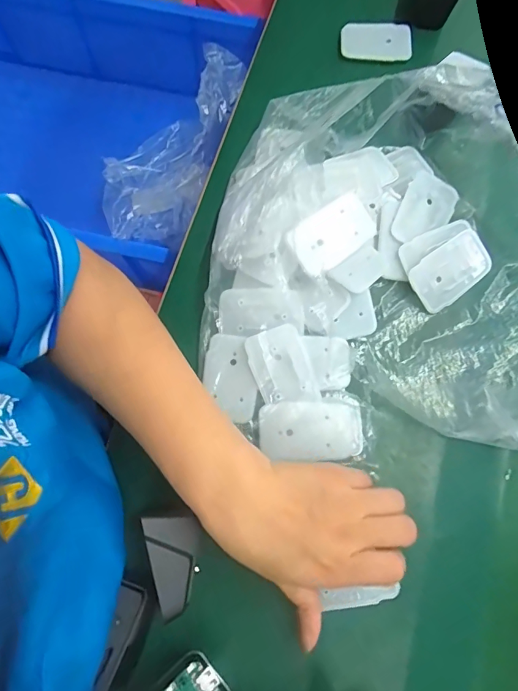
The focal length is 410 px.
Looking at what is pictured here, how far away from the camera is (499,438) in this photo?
0.314 meters

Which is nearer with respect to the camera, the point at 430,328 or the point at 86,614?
the point at 86,614

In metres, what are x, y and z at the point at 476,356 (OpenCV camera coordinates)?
(0.175, 0.009, 0.331)

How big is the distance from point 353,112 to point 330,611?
1.229 ft

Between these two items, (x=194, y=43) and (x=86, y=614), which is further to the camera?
(x=194, y=43)

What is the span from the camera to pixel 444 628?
0.287 metres

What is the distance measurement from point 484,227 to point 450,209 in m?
0.038

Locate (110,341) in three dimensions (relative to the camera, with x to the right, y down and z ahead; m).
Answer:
(-0.096, -0.003, 0.266)

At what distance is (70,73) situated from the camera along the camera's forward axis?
0.716 metres

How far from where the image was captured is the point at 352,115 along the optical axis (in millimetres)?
332

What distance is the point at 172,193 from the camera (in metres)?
0.625

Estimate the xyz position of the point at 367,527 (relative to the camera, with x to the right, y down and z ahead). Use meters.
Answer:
(0.067, 0.112, 0.253)

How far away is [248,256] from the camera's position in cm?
33.5

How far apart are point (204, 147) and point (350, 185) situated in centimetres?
25.5

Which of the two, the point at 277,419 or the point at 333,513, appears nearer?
the point at 333,513

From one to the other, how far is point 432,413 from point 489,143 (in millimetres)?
228

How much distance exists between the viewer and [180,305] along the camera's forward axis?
1.146 feet

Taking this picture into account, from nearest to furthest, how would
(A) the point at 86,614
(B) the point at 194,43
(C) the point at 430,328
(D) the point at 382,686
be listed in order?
1. (A) the point at 86,614
2. (D) the point at 382,686
3. (C) the point at 430,328
4. (B) the point at 194,43

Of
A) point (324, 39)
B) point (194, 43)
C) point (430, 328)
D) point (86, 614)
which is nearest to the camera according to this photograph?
point (86, 614)

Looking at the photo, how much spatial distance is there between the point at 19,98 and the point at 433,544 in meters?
0.917

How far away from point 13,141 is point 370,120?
0.723 meters

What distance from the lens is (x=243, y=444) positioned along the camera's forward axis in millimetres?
262

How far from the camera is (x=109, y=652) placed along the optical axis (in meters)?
0.257
